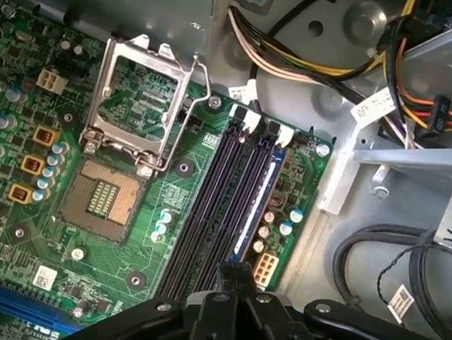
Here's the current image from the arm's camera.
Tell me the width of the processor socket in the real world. Around 4.0 centimetres
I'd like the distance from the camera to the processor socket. Around 20.9 centimetres
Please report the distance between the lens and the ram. Around 19.6 centimetres
